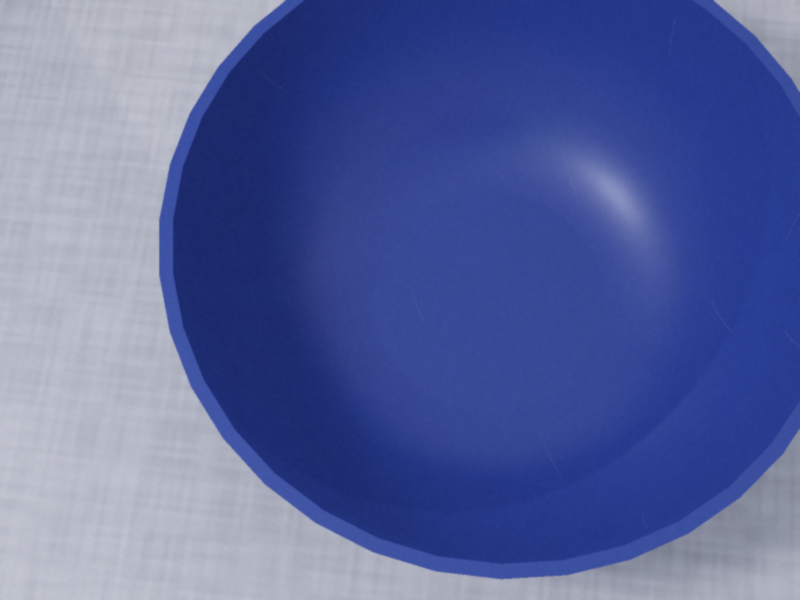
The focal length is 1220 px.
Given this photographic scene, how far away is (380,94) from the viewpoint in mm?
311

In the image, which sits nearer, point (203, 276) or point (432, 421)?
point (203, 276)

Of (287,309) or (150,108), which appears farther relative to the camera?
(150,108)

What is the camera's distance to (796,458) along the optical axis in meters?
0.302

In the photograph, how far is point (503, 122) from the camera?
319 millimetres

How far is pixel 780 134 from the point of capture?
0.914ft

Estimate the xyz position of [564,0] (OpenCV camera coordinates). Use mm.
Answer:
(40, -73, 298)

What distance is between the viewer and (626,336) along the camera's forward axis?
0.307 metres

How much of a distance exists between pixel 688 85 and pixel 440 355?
0.295 feet

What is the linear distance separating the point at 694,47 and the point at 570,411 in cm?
9.3

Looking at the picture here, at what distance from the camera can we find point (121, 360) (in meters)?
0.312

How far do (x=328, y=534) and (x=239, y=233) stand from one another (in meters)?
0.076

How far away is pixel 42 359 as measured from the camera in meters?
0.312

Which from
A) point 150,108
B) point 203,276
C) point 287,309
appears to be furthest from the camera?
point 150,108

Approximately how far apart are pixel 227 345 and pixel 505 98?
0.099 meters

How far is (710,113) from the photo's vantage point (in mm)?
295

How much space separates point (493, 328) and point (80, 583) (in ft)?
0.390

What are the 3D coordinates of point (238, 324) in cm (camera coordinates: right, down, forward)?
(-3.8, 0.6, 28.5)

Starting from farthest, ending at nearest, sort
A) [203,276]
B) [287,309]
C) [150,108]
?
[150,108], [287,309], [203,276]

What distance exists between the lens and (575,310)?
12.21 inches

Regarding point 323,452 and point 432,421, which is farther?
point 432,421

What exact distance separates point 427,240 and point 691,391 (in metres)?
0.077

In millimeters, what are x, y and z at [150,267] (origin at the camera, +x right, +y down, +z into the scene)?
(-65, -9, 319)
